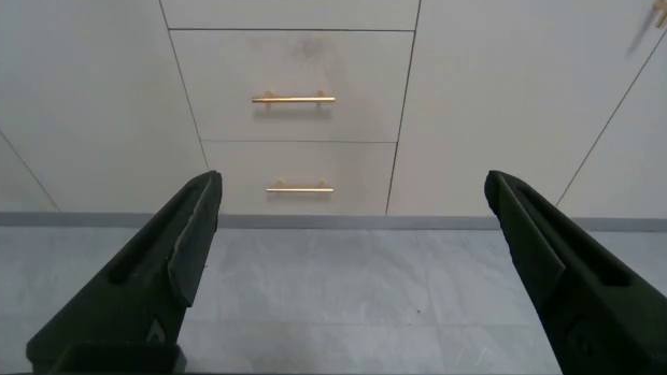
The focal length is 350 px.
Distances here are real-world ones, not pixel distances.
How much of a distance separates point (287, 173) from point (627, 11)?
2.192 ft

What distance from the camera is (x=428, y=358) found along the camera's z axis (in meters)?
0.71

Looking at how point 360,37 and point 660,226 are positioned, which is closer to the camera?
point 360,37

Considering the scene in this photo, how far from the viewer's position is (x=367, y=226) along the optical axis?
0.93 meters

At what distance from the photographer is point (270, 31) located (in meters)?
0.57

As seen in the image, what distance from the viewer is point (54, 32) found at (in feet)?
1.86

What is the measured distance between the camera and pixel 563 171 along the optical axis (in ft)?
2.67

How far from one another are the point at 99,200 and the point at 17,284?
0.28m

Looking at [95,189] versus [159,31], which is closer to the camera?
[159,31]

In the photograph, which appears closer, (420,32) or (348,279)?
(420,32)

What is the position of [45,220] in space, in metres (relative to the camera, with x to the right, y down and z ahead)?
(-0.825, 0.096, 0.986)

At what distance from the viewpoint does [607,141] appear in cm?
74.9

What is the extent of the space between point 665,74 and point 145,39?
0.92m

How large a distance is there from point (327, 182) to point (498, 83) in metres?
0.40

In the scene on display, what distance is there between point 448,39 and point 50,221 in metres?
1.14

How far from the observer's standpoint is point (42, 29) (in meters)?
0.56

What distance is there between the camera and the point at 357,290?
2.630 feet

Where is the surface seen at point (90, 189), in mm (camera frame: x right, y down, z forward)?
(-585, 5, 832)

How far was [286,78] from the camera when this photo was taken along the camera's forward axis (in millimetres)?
631

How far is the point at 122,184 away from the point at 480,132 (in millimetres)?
813

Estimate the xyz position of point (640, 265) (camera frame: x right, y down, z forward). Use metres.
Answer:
(0.780, 0.199, 0.886)
